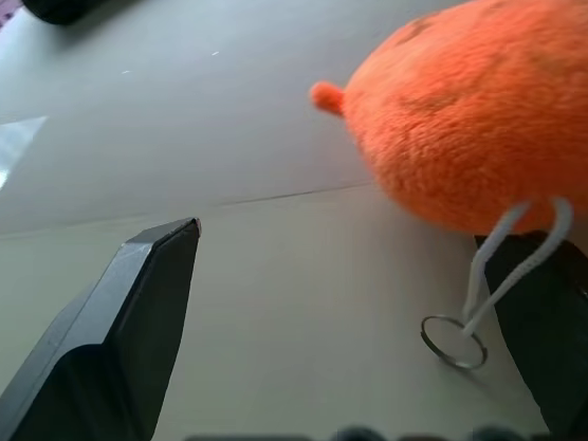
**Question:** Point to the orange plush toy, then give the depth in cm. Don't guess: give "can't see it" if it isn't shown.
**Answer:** (504, 116), 7.7 cm

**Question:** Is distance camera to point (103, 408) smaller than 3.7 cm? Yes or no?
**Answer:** No.

